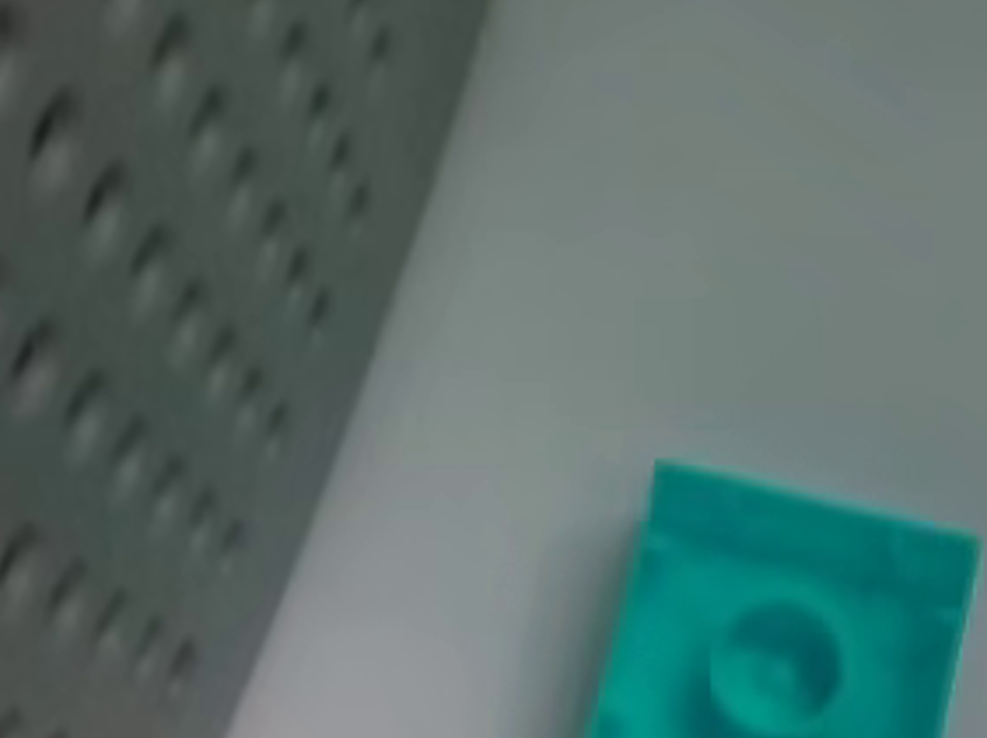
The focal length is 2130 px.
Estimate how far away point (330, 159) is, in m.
0.171
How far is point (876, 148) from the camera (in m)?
0.225
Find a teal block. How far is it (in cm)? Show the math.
Pixel: (785, 645)
Edge pixels: (617, 628), (943, 709)
Span in the image = sqrt((943 - 617)^2 + (709 - 628)^2) = 336 px
True span: about 3.1 cm
Depth = focal length * true span / span in the image = 2130 * 3.1 / 336 = 19.7 cm
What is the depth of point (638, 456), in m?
0.214
